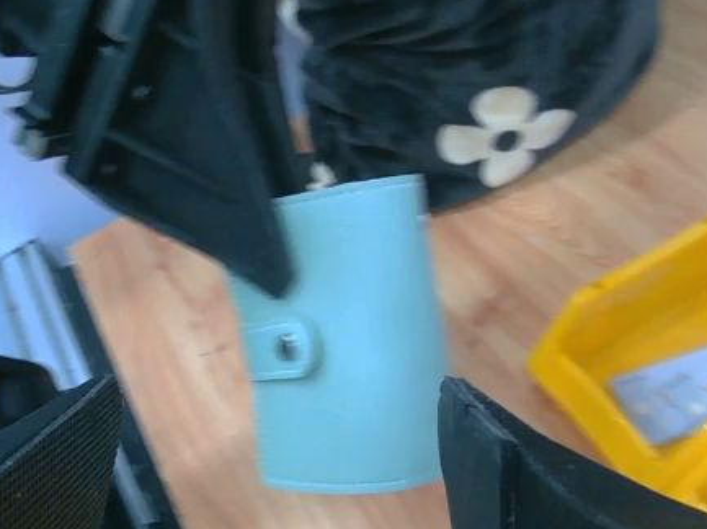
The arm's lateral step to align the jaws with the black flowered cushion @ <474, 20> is 12.2 cm right.
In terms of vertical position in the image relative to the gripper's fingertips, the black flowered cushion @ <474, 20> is further up.
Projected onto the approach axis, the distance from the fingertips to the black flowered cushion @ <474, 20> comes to 38.6 cm.
